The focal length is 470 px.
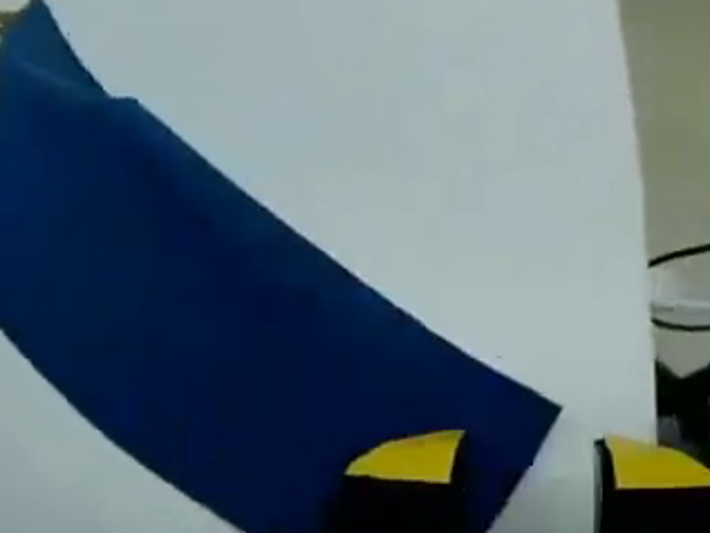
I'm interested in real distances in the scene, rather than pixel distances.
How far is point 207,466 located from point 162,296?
0.06 meters

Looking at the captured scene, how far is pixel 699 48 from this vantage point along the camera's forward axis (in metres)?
1.32

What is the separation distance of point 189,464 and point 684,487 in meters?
0.14

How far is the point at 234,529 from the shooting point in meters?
0.14

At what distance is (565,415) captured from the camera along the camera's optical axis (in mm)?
140

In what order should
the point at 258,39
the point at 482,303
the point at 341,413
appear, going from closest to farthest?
1. the point at 341,413
2. the point at 482,303
3. the point at 258,39

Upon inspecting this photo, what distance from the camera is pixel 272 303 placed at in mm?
157

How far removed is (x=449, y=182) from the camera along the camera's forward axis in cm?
18.5

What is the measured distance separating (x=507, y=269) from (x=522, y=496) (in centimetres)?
8.0

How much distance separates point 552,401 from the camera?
0.461 ft

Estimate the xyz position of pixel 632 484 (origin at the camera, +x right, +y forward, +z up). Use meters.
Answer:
(0.052, 0.078, -0.047)

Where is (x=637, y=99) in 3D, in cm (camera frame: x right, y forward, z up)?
(85.0, 121.2, 52.2)

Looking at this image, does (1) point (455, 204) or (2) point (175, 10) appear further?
(2) point (175, 10)

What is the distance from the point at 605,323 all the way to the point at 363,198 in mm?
103

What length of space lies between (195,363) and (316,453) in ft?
0.16

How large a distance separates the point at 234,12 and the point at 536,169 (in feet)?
0.66

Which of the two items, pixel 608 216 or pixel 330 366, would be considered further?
pixel 608 216

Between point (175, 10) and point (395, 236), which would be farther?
point (175, 10)

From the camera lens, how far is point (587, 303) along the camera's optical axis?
0.16 meters

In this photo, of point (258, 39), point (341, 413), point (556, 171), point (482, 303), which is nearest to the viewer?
point (341, 413)

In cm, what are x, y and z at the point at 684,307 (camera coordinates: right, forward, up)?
(75.2, 91.1, -11.6)

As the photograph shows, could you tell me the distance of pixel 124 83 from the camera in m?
0.23

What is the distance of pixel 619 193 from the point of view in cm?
17.5
